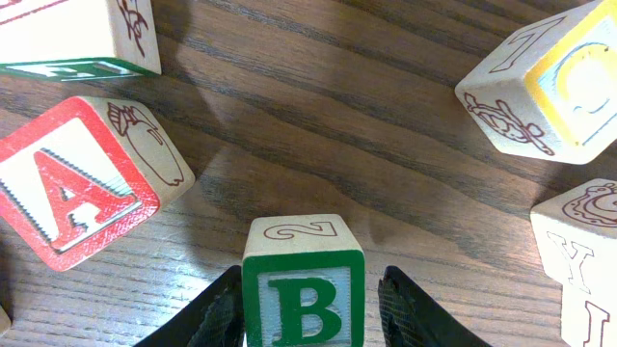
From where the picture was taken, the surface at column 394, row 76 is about 4 in away.
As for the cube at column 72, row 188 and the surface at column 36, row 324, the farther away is the surface at column 36, row 324.
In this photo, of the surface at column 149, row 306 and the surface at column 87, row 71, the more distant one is the surface at column 149, row 306.
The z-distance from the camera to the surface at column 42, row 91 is 4 in.
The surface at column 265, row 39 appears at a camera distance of 4 in.
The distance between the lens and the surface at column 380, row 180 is 4 in.
